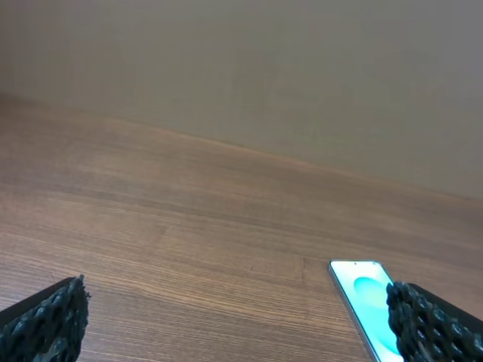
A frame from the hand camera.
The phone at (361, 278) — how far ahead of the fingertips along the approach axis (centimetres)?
21.2 cm
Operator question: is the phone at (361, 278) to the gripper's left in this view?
no
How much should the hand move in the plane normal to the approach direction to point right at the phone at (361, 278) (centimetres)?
13.2 cm right / 18.7 cm down
